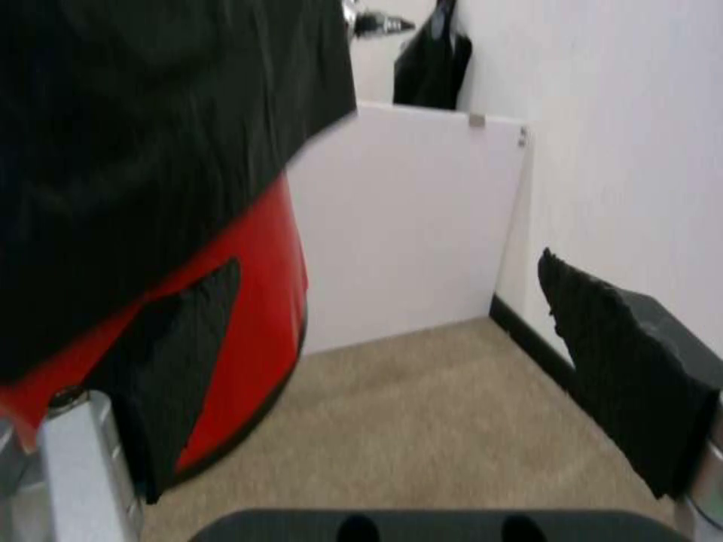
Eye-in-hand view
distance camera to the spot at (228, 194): 13.8 centimetres
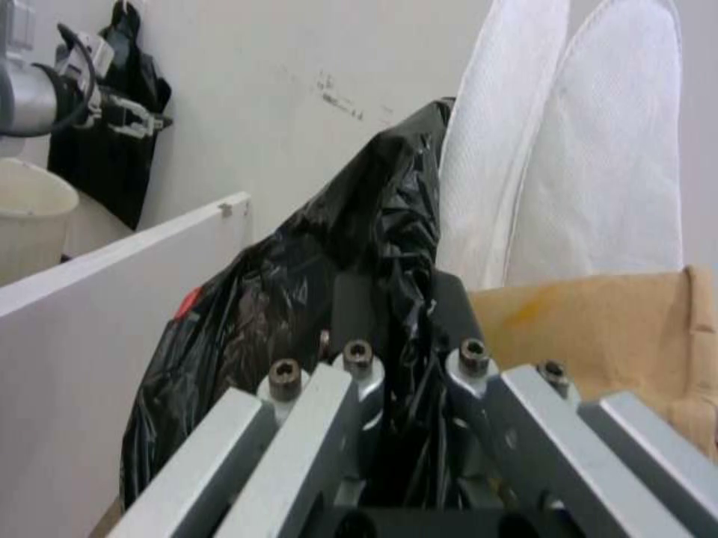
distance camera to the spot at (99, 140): 86.3 centimetres
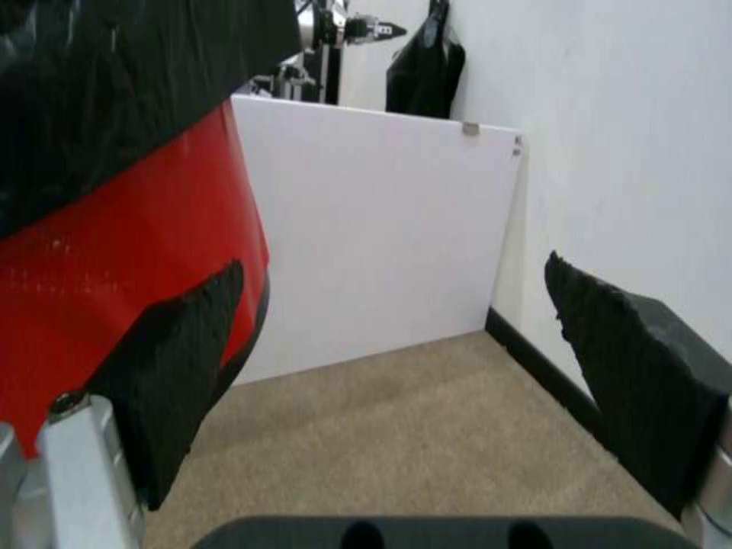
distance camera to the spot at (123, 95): 11.5 centimetres
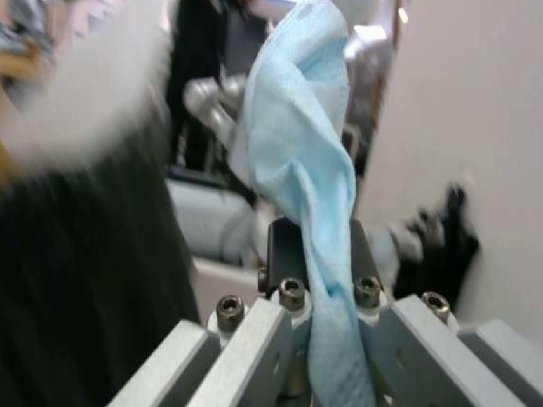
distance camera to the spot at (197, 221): 85.6 centimetres
